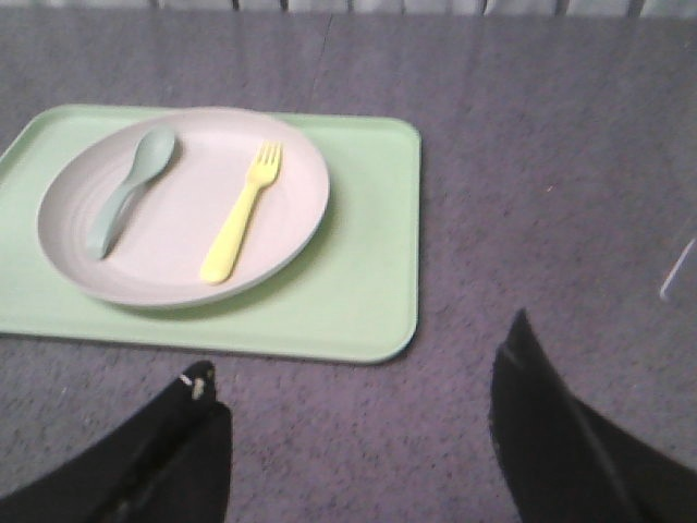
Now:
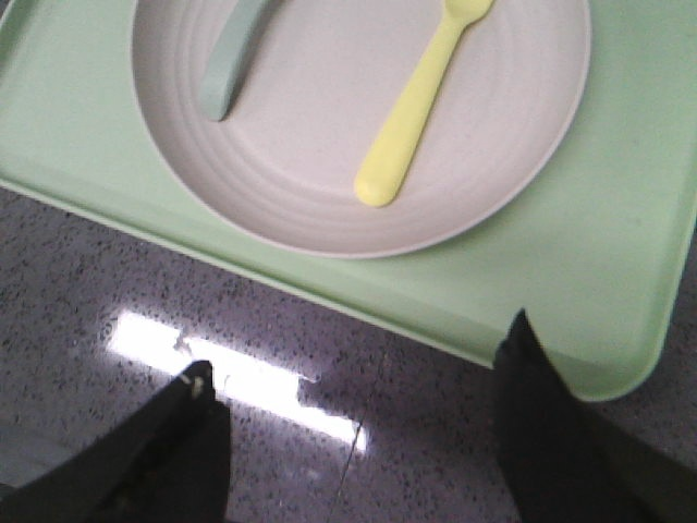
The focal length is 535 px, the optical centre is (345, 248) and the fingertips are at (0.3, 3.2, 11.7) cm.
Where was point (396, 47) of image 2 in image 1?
[220, 204]
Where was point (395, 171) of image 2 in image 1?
[226, 262]
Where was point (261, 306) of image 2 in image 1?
[137, 366]
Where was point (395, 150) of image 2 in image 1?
[225, 250]
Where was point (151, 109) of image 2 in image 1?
[55, 258]
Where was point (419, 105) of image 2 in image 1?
[236, 228]
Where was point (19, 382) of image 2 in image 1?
out of view
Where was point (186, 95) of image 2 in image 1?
[77, 250]
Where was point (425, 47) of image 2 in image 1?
[238, 201]
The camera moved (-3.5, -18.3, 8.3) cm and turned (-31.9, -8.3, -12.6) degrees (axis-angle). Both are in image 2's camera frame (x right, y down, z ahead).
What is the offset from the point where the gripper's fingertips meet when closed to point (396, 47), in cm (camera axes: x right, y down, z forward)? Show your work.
Match in image 1: (220, 204)
Lens distortion: small
Corrected for the turn = (220, 204) rotated by (31.9, 8.3, 12.6) degrees = (334, -168)
Parallax in y = -168 - 47 = -215 px
Pixels from centre = -168 - 248 = -416 px
Depth = (focal length · move down - pixels from centre · move ahead) / parallax = (535 · (-18.3) - (-416) · 8.3) / (-215) = (-9790.5 - (-3452.8)) / (-215) = -6337.7 / (-215) = 29.5 cm
Right of the camera = (x - centre x) · depth / focal length = (396 - 345) · 29.5 / 535 = 2.8 cm
Down from the camera = (y - centre y) · depth / focal length = (47 - 248) · 29.5 / 535 = -11.1 cm
From the fingertips = (right, down, depth) - fingertips = (2.8, -11.1, 29.5) - (0.3, 3.2, 11.7) = (2.5, -14.3, 17.8) cm
Would the fingertips close on that exact spot? no
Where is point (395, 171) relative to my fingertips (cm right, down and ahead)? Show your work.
Match in image 1: (226, 262)
Lens distortion: small
Corrected for the turn = (226, 262) rotated by (31.9, 8.3, 12.6) degrees = (330, -84)
Parallax in y = -84 - 171 = -255 px
Pixels from centre = -84 - 248 = -332 px
Depth = (focal length · move down - pixels from centre · move ahead) / parallax = (535 · (-18.3) - (-332) · 8.3) / (-255) = (-9790.5 - (-2755.6)) / (-255) = -7034.9 / (-255) = 27.6 cm
Right of the camera = (x - centre x) · depth / focal length = (395 - 345) · 27.6 / 535 = 2.6 cm
Down from the camera = (y - centre y) · depth / focal length = (171 - 248) · 27.6 / 535 = -4.0 cm
From the fingertips = (right, down, depth) - fingertips = (2.6, -4.0, 27.6) - (0.3, 3.2, 11.7) = (2.3, -7.2, 15.9) cm
Would the fingertips close on that exact spot? no
